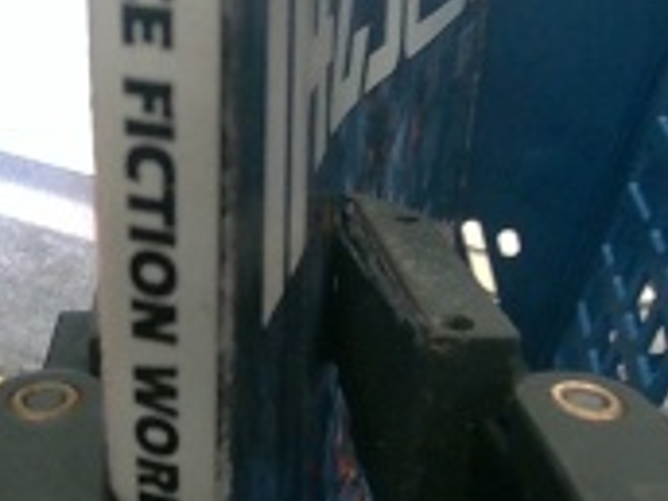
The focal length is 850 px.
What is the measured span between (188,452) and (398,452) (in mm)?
26

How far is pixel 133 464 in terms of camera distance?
0.195 ft

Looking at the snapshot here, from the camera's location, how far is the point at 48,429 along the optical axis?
0.065 metres

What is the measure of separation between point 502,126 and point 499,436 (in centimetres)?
18.2

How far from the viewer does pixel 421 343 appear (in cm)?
7.5

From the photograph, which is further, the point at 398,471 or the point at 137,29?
the point at 398,471

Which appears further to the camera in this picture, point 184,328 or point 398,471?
point 398,471

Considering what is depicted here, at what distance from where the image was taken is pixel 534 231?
258 mm

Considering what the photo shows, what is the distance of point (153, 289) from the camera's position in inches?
2.14

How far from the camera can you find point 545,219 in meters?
0.256

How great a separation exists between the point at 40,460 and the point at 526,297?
0.219m

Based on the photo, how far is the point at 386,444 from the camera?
0.268ft

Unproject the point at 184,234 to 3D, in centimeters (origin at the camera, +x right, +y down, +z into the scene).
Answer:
(-1.0, -0.1, 5.3)

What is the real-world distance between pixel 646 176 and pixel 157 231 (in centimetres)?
19.2

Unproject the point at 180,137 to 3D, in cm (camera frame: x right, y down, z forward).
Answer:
(-0.9, -0.7, 5.0)

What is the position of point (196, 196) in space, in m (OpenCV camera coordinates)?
(-0.009, -0.003, 0.052)

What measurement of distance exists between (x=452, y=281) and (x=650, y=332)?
12.4 centimetres

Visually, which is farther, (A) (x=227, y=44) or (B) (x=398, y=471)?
(B) (x=398, y=471)

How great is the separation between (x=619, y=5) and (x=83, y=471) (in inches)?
8.15

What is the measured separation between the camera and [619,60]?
235 millimetres

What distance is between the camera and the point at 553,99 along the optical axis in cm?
24.3
